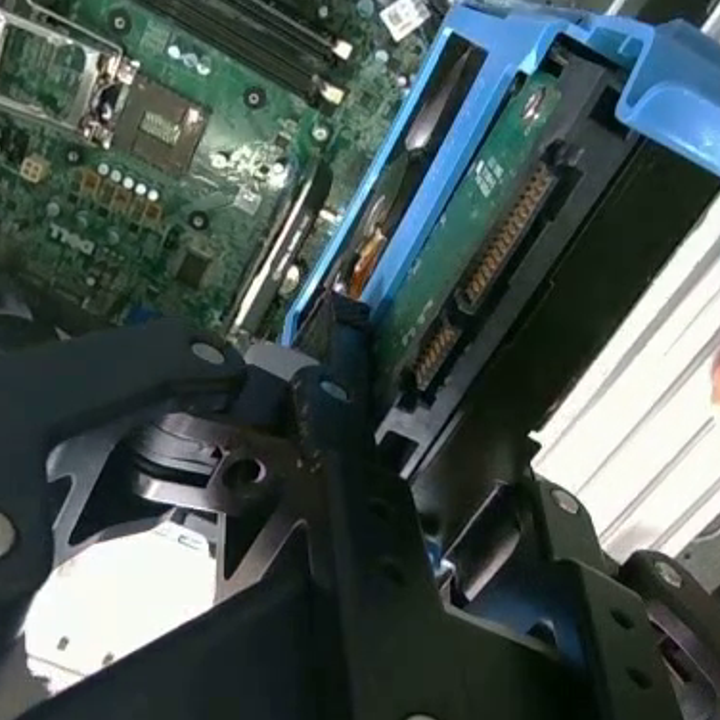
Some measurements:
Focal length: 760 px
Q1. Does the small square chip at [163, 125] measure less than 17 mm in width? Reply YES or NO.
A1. NO

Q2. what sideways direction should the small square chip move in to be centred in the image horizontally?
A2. Right

